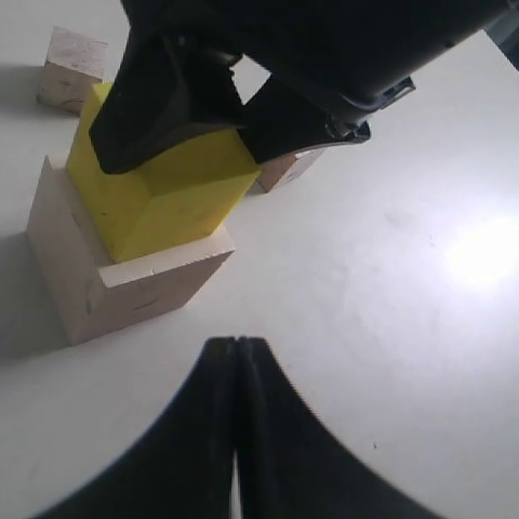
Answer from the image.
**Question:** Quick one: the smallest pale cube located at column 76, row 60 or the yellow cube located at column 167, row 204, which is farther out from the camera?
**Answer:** In terms of distance to the camera, between the yellow cube located at column 167, row 204 and the smallest pale cube located at column 76, row 60 the larger belongs to the smallest pale cube.

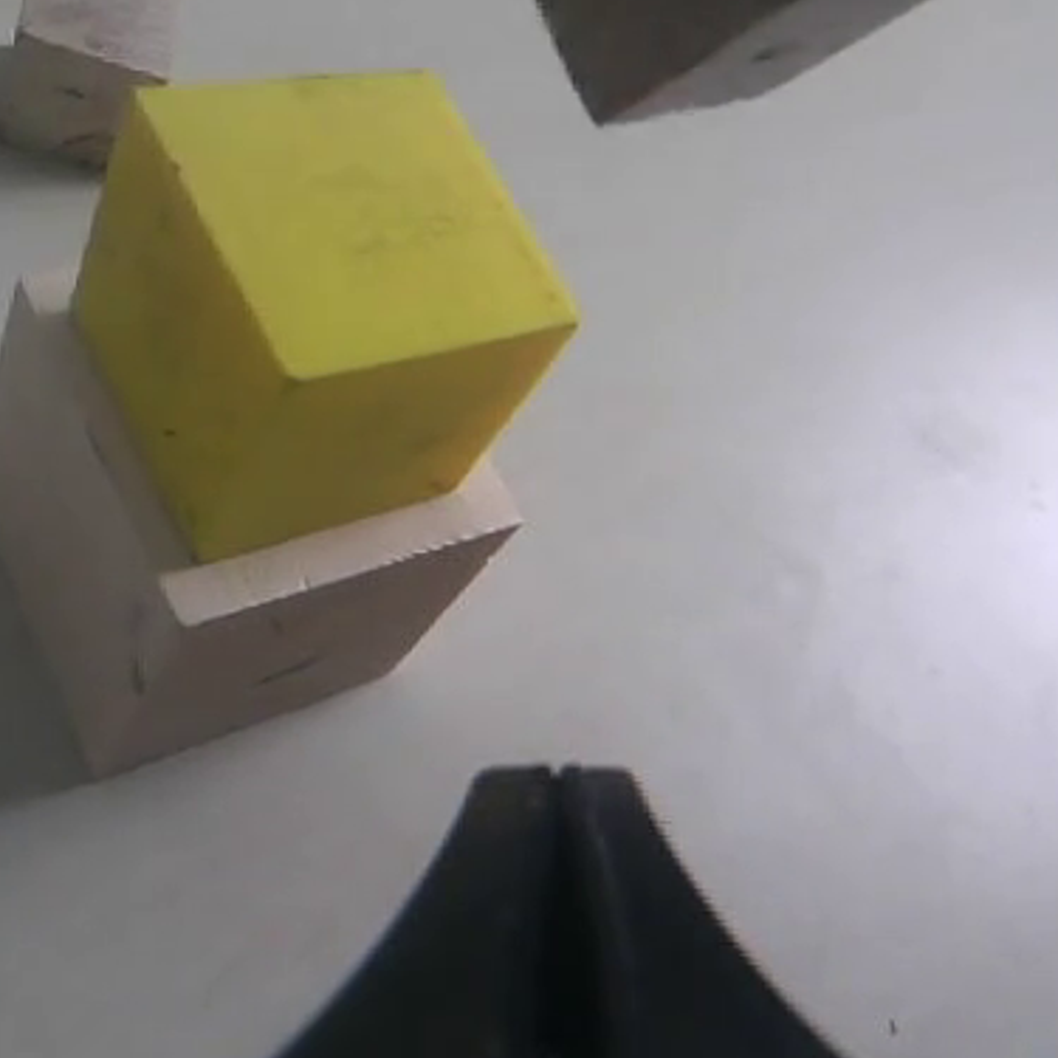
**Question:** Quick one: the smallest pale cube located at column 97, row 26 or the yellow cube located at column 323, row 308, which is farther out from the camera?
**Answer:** In terms of distance to the camera, between the yellow cube located at column 323, row 308 and the smallest pale cube located at column 97, row 26 the larger belongs to the smallest pale cube.

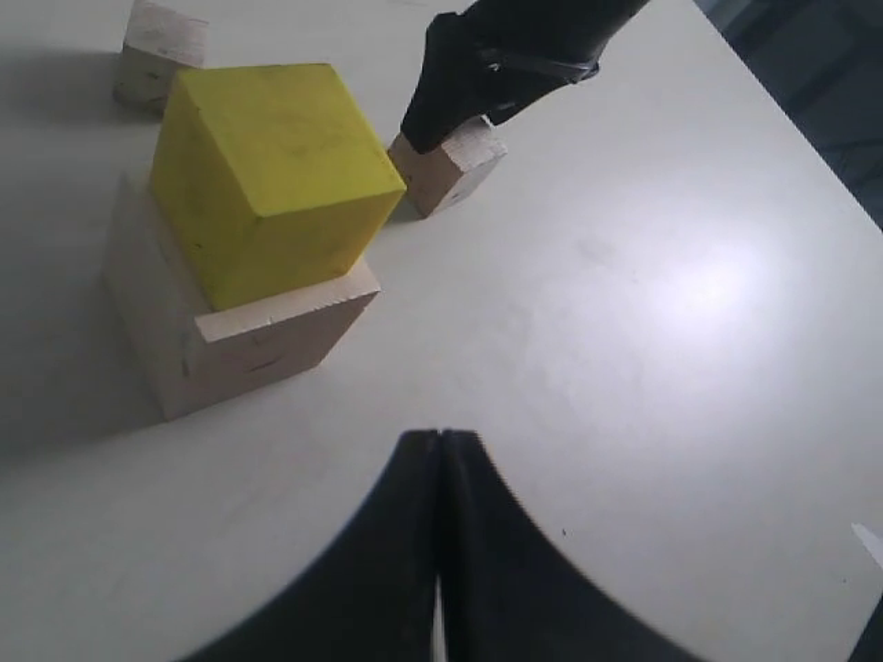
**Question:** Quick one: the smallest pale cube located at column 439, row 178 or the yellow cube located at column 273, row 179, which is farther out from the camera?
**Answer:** In terms of distance to the camera, between the yellow cube located at column 273, row 179 and the smallest pale cube located at column 439, row 178 the larger belongs to the smallest pale cube.

